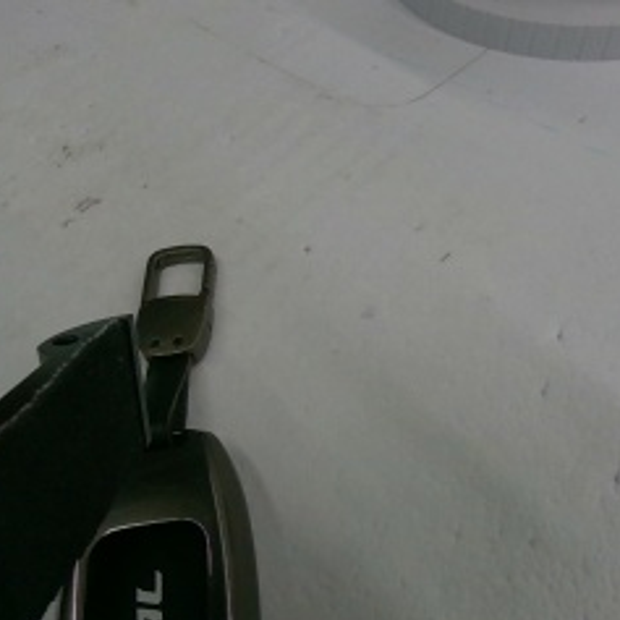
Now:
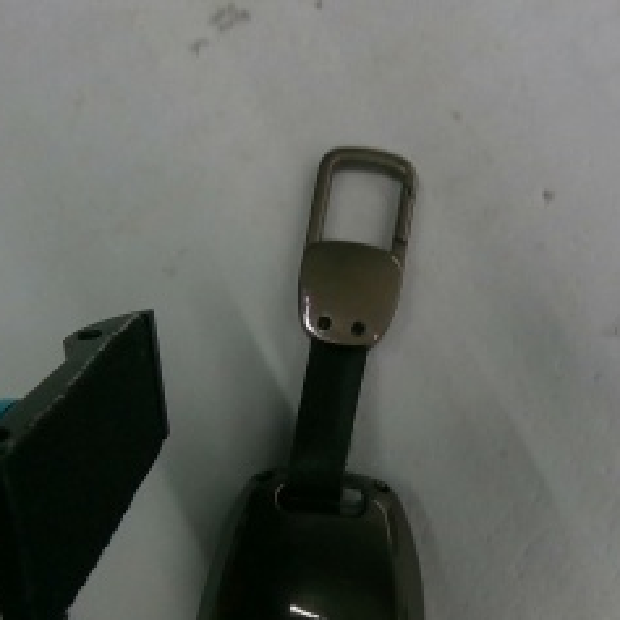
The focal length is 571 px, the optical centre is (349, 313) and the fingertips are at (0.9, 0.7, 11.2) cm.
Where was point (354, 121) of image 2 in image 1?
[172, 238]
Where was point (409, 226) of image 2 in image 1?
[212, 282]
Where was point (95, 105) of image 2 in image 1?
out of view
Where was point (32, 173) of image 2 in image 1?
out of view
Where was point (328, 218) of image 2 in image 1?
[158, 292]
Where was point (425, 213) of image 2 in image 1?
[226, 277]
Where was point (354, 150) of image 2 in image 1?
[170, 249]
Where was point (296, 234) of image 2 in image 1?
[136, 304]
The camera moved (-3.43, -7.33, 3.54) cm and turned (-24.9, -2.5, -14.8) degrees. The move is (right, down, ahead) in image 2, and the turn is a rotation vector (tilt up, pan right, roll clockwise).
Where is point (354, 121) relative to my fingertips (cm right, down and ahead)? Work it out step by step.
Match in image 1: (172, 238)
Lens distortion: small
With the camera's turn undone = (172, 238) rotated by (24.9, 2.5, 14.8) degrees = (233, -95)
Disparity in y = -95 - 121 = -216 px
Pixels from centre = -95 - 313 = -408 px
Depth = (focal length * move down - pixels from centre * move ahead) / disparity = (571 * (-7.33) - (-408) * 3.54) / (-216) = (-4185.43 - (-1444.32)) / (-216) = -2741.11 / (-216) = 12.7 cm
Right of the camera = (x - centre x) * depth / focal length = (354 - 349) * 12.7 / 571 = 0.1 cm
Down from the camera = (y - centre y) * depth / focal length = (121 - 313) * 12.7 / 571 = -4.3 cm
From the fingertips = (right, down, depth) - fingertips = (0.1, -4.3, 12.7) - (0.9, 0.7, 11.2) = (-0.8, -5.0, 1.5) cm
Between the fingers? no
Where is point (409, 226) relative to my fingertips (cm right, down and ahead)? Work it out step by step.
Match in image 1: (212, 282)
Lens distortion: small
With the camera's turn undone = (212, 282) rotated by (24.9, 2.5, 14.8) degrees = (270, -24)
Disparity in y = -24 - 226 = -250 px
Pixels from centre = -24 - 313 = -337 px
Depth = (focal length * move down - pixels from centre * move ahead) / disparity = (571 * (-7.33) - (-337) * 3.54) / (-250) = (-4185.43 - (-1192.98)) / (-250) = -2992.45 / (-250) = 12.0 cm
Right of the camera = (x - centre x) * depth / focal length = (409 - 349) * 12.0 / 571 = 1.3 cm
Down from the camera = (y - centre y) * depth / focal length = (226 - 313) * 12.0 / 571 = -1.8 cm
From the fingertips = (right, down, depth) - fingertips = (1.3, -1.8, 12.0) - (0.9, 0.7, 11.2) = (0.4, -2.5, 0.8) cm
Between the fingers? no
